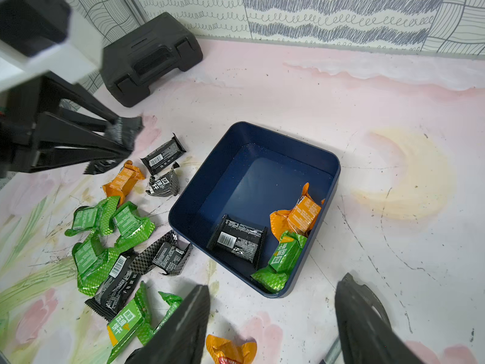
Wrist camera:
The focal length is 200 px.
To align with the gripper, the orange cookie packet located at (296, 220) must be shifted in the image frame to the left.
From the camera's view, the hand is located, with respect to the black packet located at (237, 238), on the right.
